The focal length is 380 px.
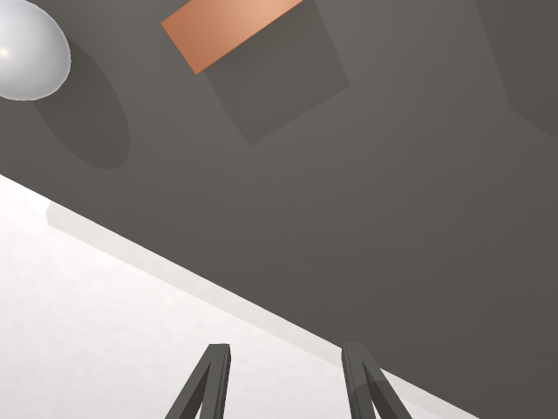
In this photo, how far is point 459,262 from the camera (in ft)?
1.278

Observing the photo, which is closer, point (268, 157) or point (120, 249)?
point (268, 157)

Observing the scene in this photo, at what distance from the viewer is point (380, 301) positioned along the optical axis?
16.34 inches

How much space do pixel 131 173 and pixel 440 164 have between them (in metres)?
0.277

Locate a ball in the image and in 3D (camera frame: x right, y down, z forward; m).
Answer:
(30, 51), at (-0.157, -0.100, 0.240)

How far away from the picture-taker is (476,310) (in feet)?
1.382

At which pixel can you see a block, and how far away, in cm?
(220, 26), 23.9 cm

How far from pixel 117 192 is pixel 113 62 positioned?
115 mm

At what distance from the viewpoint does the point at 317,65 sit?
297mm

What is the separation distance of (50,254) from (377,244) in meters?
1.468

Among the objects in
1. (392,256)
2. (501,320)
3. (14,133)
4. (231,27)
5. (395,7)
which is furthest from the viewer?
(501,320)

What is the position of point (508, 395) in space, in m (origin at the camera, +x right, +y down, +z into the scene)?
(0.299, 0.242, 0.493)

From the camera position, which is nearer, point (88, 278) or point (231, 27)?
point (231, 27)

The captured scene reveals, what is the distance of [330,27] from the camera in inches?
11.19

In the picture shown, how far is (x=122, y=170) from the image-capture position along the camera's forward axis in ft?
1.117

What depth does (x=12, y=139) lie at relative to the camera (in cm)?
32.6

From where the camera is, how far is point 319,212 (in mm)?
361

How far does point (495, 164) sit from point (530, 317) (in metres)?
0.205

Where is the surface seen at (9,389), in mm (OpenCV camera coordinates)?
(-1318, 880, 1854)
